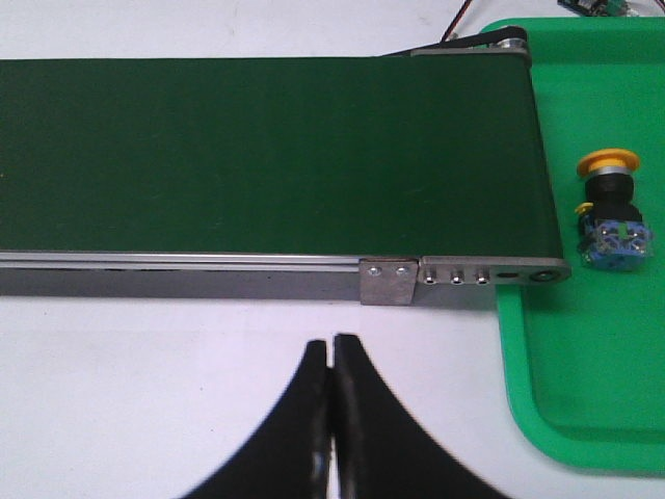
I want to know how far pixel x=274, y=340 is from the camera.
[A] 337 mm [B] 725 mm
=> A
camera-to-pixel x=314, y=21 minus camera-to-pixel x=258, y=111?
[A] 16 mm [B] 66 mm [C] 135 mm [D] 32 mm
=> C
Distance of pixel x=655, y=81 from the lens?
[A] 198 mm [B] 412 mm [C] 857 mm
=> B
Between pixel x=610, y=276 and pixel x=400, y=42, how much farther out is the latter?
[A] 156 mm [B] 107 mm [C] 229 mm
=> B
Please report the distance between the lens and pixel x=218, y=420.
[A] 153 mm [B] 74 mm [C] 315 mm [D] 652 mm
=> C
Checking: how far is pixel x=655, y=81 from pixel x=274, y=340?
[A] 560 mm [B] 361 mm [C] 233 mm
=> B
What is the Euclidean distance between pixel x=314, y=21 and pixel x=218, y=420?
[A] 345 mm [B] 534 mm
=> A
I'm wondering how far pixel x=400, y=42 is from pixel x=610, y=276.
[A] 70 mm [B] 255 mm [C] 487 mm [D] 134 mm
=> B
